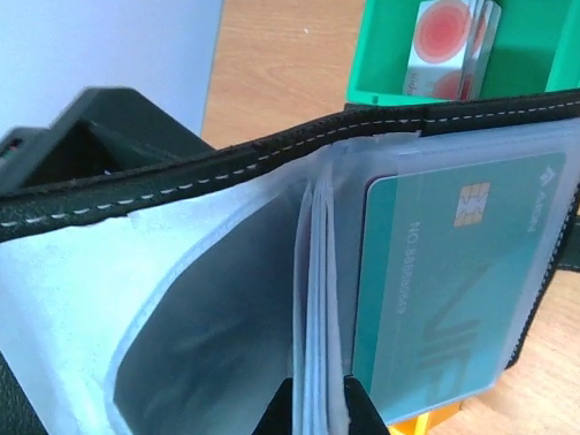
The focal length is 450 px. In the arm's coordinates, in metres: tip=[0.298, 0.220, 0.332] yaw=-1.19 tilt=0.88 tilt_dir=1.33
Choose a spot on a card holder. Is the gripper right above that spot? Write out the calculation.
Card holder: pixel (245, 253)
Spot straight below the gripper: (441, 358)
Gap right in the image ≈ -0.009 m
Gap up in the image ≈ 0.032 m
Image right, in the arm's axes = (cos(yaw), sin(yaw)) = (cos(-1.19), sin(-1.19)) = (0.372, -0.928)
Image up, in the arm's axes = (-sin(yaw), cos(yaw)) = (0.928, 0.372)
Move = gap right × image right + gap up × image up = -0.009 × (0.372, -0.928) + 0.032 × (0.928, 0.372) = (0.026, 0.020) m
Target = tip + move = (0.298, 0.220) + (0.026, 0.020) = (0.324, 0.240) m
Distance to move = √(0.026² + 0.020²) = 0.033 m
Lined up (within 0.02 m)? 0.033 ≥ 0.02, so no
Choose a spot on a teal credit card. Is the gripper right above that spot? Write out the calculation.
Teal credit card: pixel (452, 236)
Spot straight below the gripper: (441, 358)
Gap right in the image ≈ 0.012 m
Gap up in the image ≈ 0.035 m
Image right, in the arm's axes = (cos(yaw), sin(yaw)) = (cos(-1.19), sin(-1.19)) = (0.372, -0.928)
Image up, in the arm's axes = (-sin(yaw), cos(yaw)) = (0.928, 0.372)
Move = gap right × image right + gap up × image up = 0.012 × (0.372, -0.928) + 0.035 × (0.928, 0.372) = (0.037, 0.002) m
Target = tip + move = (0.298, 0.220) + (0.037, 0.002) = (0.335, 0.222) m
Distance to move = √(0.037² + 0.002²) = 0.037 m
Lined up (within 0.02 m)? 0.037 ≥ 0.02, so no
